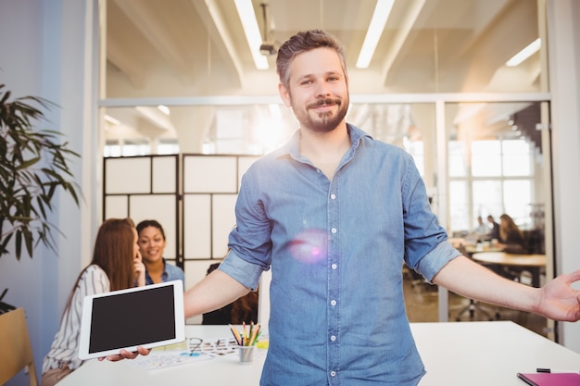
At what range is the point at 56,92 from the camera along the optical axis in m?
3.85

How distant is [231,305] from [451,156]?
2.30 metres

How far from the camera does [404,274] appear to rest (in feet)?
13.4

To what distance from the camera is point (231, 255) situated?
143cm

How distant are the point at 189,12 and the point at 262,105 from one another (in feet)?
3.58

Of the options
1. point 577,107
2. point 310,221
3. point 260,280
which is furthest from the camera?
point 577,107

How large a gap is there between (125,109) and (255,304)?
2.21 meters

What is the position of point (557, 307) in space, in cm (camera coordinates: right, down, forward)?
(65, 28, 113)

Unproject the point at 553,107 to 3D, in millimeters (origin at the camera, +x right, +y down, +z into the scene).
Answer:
(2284, -738, 4020)

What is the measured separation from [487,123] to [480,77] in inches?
16.6

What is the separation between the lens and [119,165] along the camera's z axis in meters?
4.20

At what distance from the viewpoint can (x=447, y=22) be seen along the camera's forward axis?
4.14 meters

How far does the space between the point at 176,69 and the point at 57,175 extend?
1660 millimetres

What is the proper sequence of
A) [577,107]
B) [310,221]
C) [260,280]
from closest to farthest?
[310,221] < [260,280] < [577,107]

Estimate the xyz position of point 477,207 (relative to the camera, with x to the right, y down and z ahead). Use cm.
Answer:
(164, 13, 405)

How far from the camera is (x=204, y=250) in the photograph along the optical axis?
13.6 ft

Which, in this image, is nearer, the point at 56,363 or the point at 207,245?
the point at 56,363

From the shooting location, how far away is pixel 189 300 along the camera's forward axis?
4.49 feet

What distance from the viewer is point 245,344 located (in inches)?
75.9

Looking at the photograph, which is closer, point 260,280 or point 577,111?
point 260,280

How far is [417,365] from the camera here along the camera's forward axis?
126cm

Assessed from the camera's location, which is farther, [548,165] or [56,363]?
[548,165]

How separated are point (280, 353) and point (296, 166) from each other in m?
0.52
